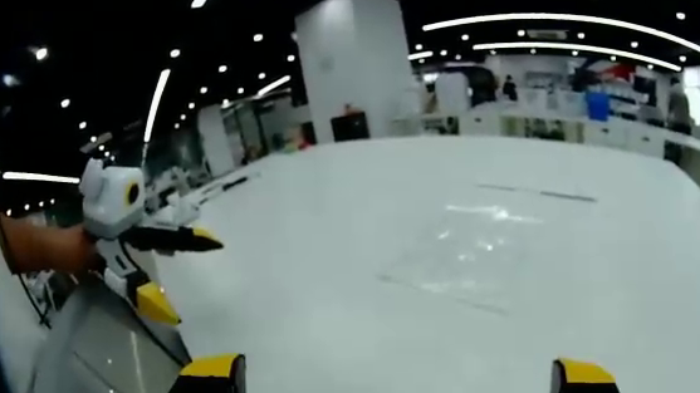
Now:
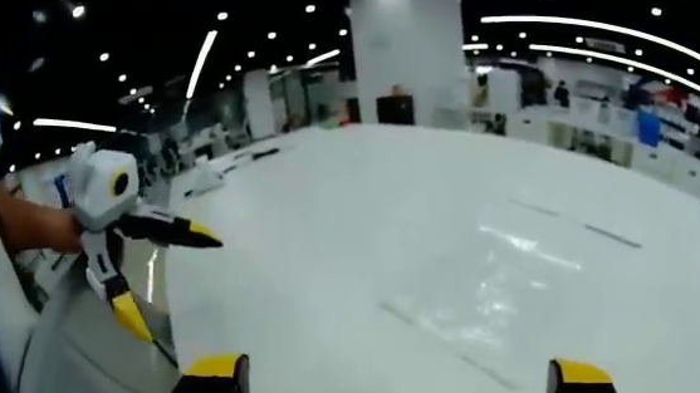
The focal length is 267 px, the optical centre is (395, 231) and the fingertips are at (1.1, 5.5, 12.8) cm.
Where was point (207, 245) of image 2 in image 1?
[210, 247]
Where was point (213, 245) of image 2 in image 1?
[215, 247]
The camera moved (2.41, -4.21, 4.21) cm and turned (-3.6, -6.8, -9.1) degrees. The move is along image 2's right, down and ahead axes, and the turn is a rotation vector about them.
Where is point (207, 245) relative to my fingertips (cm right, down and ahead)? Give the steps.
Match in image 1: (210, 247)
Lens distortion: noticeable, but triangulation still works here
Corrected for the turn = (210, 247) rotated by (3.6, 6.8, 9.1) degrees = (254, 205)
Shift in x = 254 - 207 = 47 px
Pixels from centre = 254 - 395 = -141 px
Depth = (focal length * move right - pixels from centre * move ahead) / shift = (267 * 2.41 - (-141) * 4.21) / 47 = (643.47 - (-593.61)) / 47 = 1237.08 / 47 = 26.3 cm
Right of the camera ~ -22.6 cm
Down from the camera ~ 1.6 cm
Offset = (right, down, depth) - fingertips = (-22.6, 1.6, 26.3) - (1.1, 5.5, 12.8) = (-23.7, -3.9, 13.5) cm
Between the fingers? no
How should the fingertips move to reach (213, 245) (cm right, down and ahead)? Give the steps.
Match in image 1: (215, 247)
Lens distortion: noticeable, but triangulation still works here
Corrected for the turn = (215, 247) rotated by (3.6, 6.8, 9.1) degrees = (259, 205)
Shift in x = 259 - 213 = 46 px
Pixels from centre = 259 - 395 = -136 px
Depth = (focal length * move right - pixels from centre * move ahead) / shift = (267 * 2.41 - (-136) * 4.21) / 46 = (643.47 - (-572.56)) / 46 = 1216.03 / 46 = 26.4 cm
Right of the camera ~ -21.8 cm
Down from the camera ~ 1.6 cm
Offset = (right, down, depth) - fingertips = (-21.8, 1.6, 26.4) - (1.1, 5.5, 12.8) = (-22.9, -3.9, 13.6) cm
Between the fingers? no
